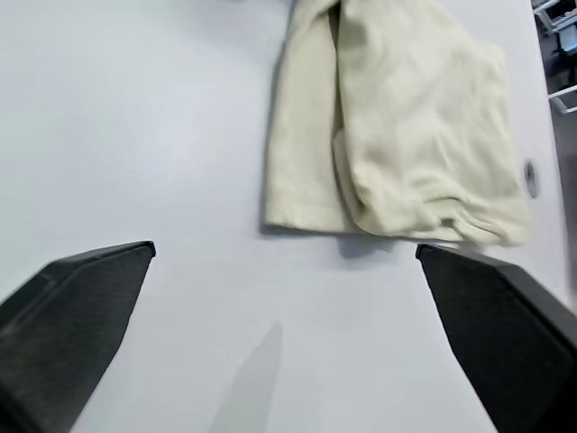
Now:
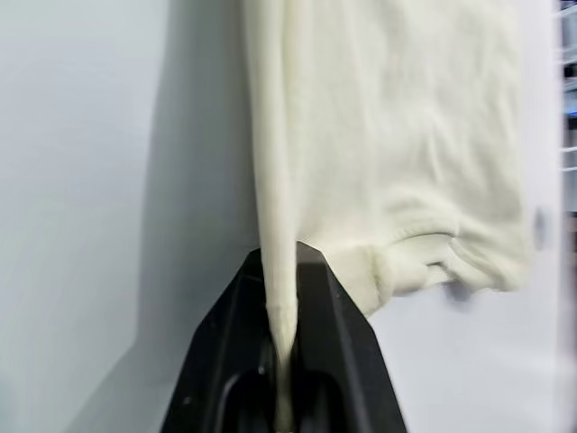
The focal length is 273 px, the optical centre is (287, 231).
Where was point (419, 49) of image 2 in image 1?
[384, 74]
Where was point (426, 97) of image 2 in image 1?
[398, 106]
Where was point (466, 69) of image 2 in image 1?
[428, 71]
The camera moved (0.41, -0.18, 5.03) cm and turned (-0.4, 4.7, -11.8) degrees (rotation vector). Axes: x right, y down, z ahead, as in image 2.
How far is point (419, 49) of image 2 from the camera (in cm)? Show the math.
In image 1: (384, 74)
Lens distortion: small
Without the rotation = (384, 74) rotated by (0.4, -4.7, 11.8) degrees = (389, 97)
Parallax in y = 97 − 49 = 48 px
Pixels from centre = 97 − 231 = -134 px
Depth = (focal length × move down − pixels from centre × move ahead) / parallax = (273 × (-0.18) − (-134) × 5.03) / 48 = (-49.14 − (-674.02)) / 48 = 624.88 / 48 = 13.0 cm
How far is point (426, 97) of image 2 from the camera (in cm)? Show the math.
In image 1: (398, 106)
Lens distortion: small
Without the rotation = (398, 106) rotated by (0.4, -4.7, 11.8) degrees = (396, 130)
Parallax in y = 130 − 97 = 33 px
Pixels from centre = 130 − 231 = -101 px
Depth = (focal length × move down − pixels from centre × move ahead) / parallax = (273 × (-0.18) − (-101) × 5.03) / 33 = (-49.14 − (-508.03)) / 33 = 458.89 / 33 = 13.9 cm
